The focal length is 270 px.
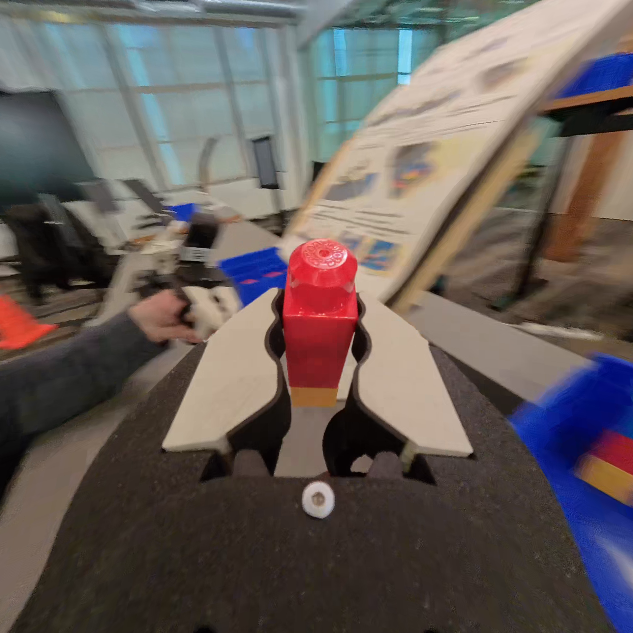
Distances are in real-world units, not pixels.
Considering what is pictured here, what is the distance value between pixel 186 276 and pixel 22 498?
334 millimetres

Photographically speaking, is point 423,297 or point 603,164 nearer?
point 423,297

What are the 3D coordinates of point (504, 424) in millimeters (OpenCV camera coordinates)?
(48, 27, 67)

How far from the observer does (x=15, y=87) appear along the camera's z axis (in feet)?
10.490

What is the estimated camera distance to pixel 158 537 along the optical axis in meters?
0.044

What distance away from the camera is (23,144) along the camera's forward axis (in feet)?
8.537

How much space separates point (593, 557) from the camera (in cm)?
21.7

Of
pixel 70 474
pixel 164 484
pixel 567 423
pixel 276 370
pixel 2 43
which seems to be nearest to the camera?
pixel 164 484

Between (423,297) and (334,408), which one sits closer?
(334,408)

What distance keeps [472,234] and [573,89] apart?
2.024 meters

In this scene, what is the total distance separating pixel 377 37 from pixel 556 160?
16.663 ft

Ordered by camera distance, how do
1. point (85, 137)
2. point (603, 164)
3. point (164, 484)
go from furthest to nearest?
1. point (85, 137)
2. point (603, 164)
3. point (164, 484)

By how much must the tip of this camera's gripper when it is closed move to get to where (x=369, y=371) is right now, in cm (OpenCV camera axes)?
(1.6, 2.7, -6.1)

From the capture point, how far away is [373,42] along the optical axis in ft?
14.984

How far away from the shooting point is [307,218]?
1.535ft

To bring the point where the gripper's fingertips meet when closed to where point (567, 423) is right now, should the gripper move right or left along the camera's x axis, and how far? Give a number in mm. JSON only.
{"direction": "right", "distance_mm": 281}

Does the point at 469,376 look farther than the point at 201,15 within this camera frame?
No

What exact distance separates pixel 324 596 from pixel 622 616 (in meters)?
0.316

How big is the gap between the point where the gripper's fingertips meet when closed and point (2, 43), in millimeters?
5560

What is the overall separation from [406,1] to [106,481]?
5.915m

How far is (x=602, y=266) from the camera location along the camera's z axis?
2023 millimetres

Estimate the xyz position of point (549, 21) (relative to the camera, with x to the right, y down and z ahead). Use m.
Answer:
(0.236, -0.299, 0.269)

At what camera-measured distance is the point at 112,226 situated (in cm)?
298.8

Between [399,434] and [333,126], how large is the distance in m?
6.076

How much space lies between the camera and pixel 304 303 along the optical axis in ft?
0.347

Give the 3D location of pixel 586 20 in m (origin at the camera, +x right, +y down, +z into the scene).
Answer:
(0.235, -0.259, 0.232)

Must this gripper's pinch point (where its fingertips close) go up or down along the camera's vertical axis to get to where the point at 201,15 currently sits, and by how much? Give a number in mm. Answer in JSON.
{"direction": "up", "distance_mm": 3830}
